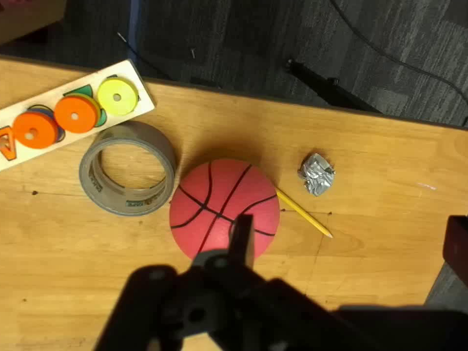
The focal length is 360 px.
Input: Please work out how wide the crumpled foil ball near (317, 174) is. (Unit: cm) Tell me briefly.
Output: Around 4.2 centimetres across.
